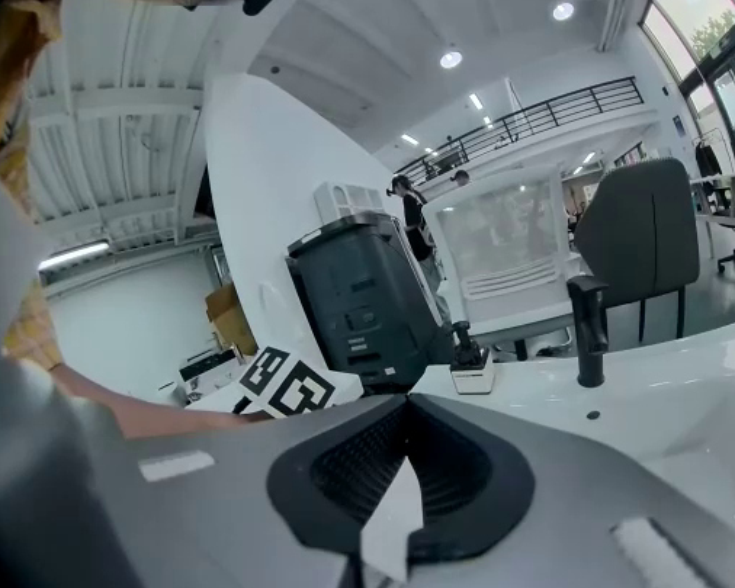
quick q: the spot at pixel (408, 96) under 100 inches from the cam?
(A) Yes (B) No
(B) No

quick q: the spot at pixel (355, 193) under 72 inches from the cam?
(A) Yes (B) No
(B) No

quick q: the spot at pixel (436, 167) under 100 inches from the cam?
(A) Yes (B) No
(B) No

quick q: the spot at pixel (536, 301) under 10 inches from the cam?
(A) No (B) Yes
(A) No

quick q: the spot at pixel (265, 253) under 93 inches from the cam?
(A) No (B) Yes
(B) Yes

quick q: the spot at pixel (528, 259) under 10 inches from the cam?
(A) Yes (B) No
(B) No

